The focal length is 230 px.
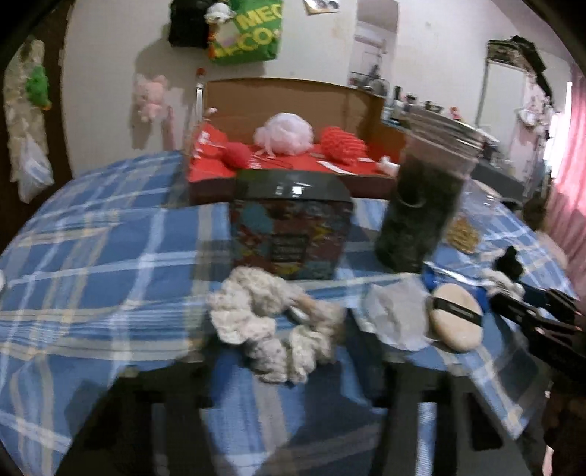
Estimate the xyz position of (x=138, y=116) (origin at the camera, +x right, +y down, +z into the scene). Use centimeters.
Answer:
(-84.6, -69.7, 91.9)

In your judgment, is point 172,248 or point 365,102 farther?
point 365,102

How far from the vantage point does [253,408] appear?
8.4 cm

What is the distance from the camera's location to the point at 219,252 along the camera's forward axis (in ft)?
0.554

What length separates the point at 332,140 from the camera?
0.352 metres

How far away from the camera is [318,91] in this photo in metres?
0.389

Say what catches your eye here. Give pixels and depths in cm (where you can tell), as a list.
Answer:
- colourful tin [289, 229]: 12.4 cm
- cream knitted scrunchie [277, 325]

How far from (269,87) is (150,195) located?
11.58 inches

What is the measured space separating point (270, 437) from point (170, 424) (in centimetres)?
5.7

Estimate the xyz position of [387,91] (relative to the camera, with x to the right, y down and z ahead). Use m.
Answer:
(0.598, -0.951, 1.151)

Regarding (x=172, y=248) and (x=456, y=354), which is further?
(x=172, y=248)

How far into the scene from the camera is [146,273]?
14.2cm

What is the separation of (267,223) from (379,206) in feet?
0.541

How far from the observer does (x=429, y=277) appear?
0.508 ft

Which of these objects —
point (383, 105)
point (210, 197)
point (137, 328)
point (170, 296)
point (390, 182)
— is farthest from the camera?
point (383, 105)

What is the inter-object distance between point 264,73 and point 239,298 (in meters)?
1.274

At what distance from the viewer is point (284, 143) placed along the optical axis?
351 mm

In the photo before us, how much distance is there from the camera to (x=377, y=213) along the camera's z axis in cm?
23.4
